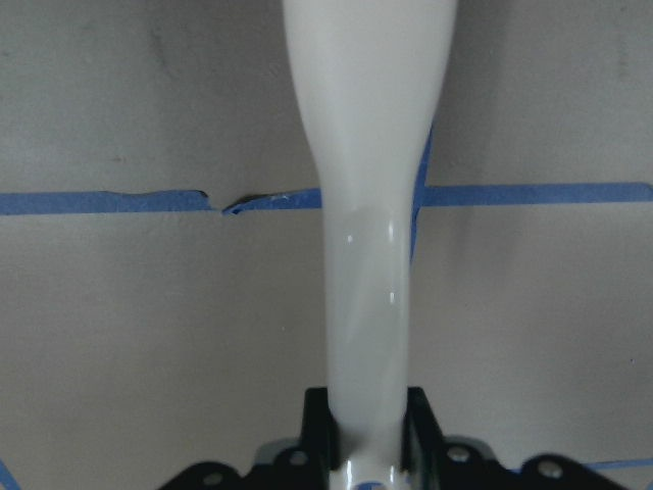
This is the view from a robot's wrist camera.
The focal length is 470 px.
[INFO] the spot at pixel <558, 369> or the spot at pixel <181, 64> in front: The spot at pixel <181, 64>
[INFO] lens-to-spot at pixel <145, 117> distance: 17 cm
[INFO] spatial distance the spot at pixel <558, 369> to the spot at pixel <604, 140>: 15 cm
[INFO] excess range of the spot at pixel <614, 233> relative to the spot at pixel <394, 216>: 10 cm
